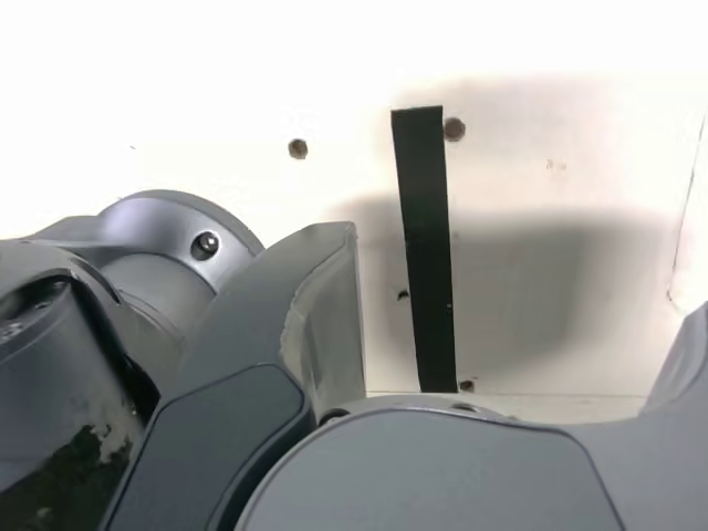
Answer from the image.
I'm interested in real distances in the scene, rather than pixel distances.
Q: What's the length of the vector from the point at (86,295) to the point at (622,166)? Answer in a sentence.
A: They're about 19.6 centimetres apart.
Q: Measure how far the point at (586,381) and the point at (540,435) are from each other. Tell me briefly.
A: Just about 19.3 centimetres.
Q: Depth reading at the point at (627,357)? Tell me briefly.
A: About 20.7 centimetres.
